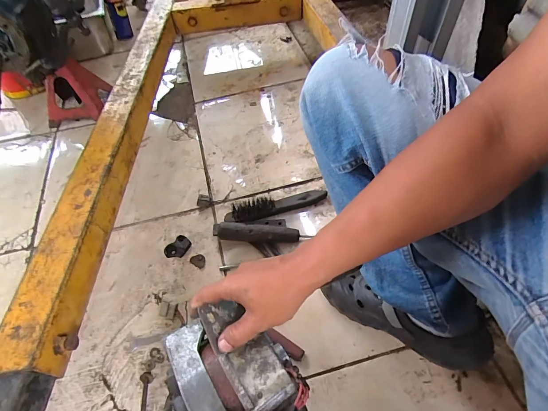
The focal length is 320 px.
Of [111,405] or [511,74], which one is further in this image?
[111,405]

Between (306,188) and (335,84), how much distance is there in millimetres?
434

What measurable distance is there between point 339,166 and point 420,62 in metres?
0.139

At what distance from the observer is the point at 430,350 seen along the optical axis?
1.631 feet

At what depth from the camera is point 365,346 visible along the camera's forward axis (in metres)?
0.558

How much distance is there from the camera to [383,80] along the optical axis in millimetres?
338

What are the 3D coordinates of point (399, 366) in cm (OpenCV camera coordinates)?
(21.0, 26.9, 53.7)

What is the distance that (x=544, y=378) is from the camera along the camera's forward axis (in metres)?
0.266

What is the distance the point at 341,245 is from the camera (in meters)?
0.300

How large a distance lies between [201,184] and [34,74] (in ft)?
1.379

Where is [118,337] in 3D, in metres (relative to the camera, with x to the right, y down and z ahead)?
(-0.283, 0.241, 0.584)

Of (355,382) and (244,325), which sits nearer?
(244,325)

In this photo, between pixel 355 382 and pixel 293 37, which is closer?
pixel 355 382

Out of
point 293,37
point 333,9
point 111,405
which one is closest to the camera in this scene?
point 111,405

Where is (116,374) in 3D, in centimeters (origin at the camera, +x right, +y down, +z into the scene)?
(-26.8, 28.7, 54.7)

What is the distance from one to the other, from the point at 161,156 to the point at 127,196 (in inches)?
5.53

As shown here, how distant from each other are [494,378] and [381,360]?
0.578 feet

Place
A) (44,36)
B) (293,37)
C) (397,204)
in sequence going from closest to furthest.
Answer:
(397,204)
(44,36)
(293,37)

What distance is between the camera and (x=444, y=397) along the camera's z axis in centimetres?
50.8

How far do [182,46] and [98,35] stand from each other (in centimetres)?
27.2

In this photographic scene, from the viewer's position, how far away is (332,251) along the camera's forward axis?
0.302 metres

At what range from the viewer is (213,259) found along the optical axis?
67.1 centimetres

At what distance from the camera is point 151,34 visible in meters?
0.883
